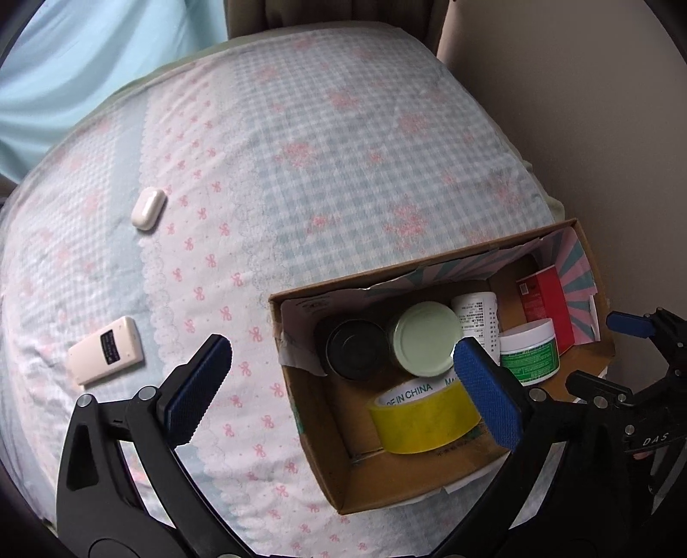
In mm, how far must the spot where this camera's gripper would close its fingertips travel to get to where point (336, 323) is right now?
122

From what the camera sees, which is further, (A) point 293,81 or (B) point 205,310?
(A) point 293,81

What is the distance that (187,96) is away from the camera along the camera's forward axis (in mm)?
337

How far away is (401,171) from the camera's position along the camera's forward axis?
1.023ft

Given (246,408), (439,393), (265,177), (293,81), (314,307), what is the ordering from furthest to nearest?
(293,81)
(265,177)
(246,408)
(314,307)
(439,393)

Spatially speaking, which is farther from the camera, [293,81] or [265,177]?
[293,81]

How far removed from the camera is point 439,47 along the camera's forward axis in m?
0.561

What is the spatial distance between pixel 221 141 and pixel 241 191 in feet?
0.317

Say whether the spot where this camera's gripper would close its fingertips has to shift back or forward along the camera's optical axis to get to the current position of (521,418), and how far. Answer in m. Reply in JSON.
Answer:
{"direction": "back", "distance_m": 0.075}

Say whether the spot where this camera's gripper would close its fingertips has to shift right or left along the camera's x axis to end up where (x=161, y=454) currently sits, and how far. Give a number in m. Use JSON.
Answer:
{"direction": "left", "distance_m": 0.045}

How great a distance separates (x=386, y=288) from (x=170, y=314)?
0.239 meters

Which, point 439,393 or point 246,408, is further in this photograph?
point 246,408

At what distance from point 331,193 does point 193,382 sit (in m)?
0.256

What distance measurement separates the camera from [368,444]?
0.219m

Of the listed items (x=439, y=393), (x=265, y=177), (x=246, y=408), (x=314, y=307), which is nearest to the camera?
(x=439, y=393)

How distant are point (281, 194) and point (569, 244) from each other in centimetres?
34.0

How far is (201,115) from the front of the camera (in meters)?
0.326

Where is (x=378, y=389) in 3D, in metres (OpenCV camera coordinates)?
(0.034, 0.124, 0.238)

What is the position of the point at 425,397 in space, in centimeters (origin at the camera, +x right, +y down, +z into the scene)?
(5.9, 9.6, 16.5)

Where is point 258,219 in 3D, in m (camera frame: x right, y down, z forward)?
(-0.095, -0.049, 0.284)

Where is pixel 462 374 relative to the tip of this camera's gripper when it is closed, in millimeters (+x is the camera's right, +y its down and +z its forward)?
(52, 13, -31)

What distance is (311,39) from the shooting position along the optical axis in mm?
385

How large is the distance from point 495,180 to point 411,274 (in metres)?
0.243

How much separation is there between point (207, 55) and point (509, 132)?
71.8cm

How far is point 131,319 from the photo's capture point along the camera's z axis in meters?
0.240

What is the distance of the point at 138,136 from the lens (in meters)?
0.313

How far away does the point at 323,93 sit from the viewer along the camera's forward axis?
1.129 feet
